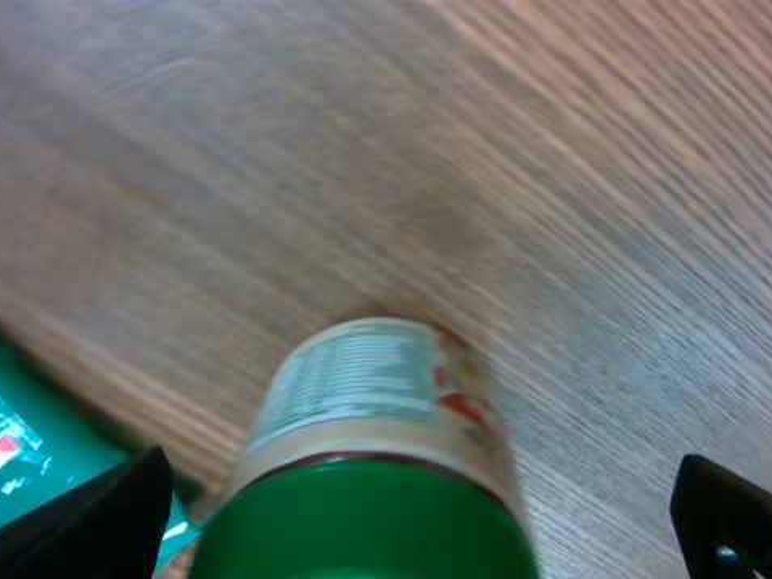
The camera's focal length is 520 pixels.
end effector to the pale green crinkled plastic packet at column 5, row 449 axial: 41 millimetres
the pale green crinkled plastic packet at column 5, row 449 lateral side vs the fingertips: left
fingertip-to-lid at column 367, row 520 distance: 18 millimetres
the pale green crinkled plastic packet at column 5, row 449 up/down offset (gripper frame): down by 31 millimetres
